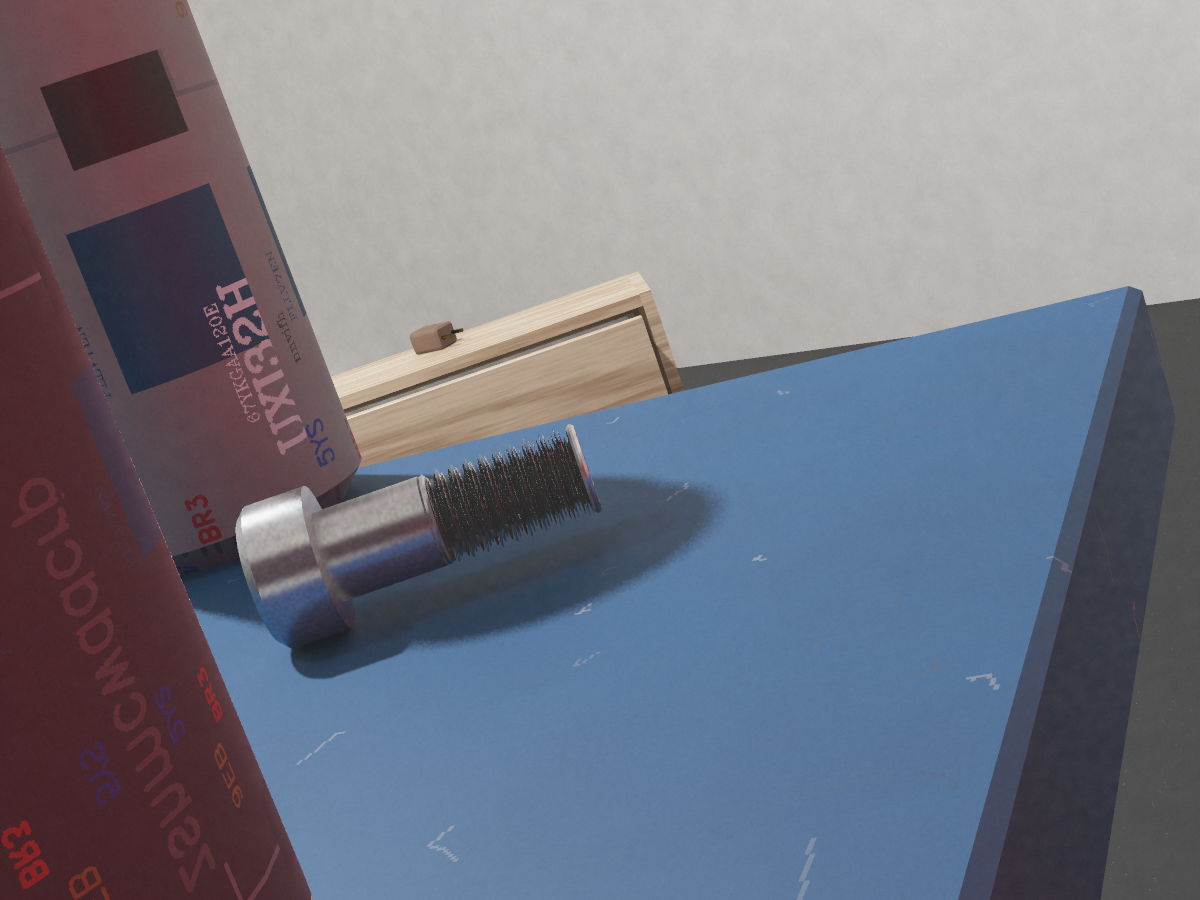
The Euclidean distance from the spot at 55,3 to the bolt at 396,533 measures 130 millimeters.
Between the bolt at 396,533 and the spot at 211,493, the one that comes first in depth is the bolt at 396,533.
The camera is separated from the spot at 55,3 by 340 millimeters.
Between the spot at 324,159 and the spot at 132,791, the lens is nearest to the spot at 132,791.
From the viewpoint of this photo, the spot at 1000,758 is 185 millimeters away.
